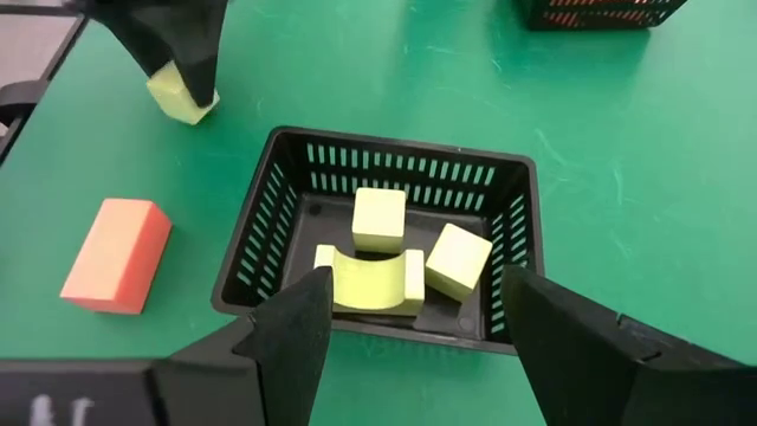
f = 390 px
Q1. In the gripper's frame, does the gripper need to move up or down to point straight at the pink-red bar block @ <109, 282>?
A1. Go down.

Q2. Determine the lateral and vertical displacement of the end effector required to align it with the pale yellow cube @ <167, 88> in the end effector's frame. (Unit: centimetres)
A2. Move 15.3 centimetres to the left and 4.6 centimetres up.

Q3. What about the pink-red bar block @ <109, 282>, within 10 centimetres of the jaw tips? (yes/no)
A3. no

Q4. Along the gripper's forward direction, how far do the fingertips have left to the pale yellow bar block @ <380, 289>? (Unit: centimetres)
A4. About 8.9 centimetres along the axis.

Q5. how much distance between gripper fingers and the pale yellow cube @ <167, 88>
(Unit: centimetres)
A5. I estimate 23.3 centimetres.

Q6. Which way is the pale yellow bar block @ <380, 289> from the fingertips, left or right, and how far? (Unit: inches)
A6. It's 0.5 inches to the left.

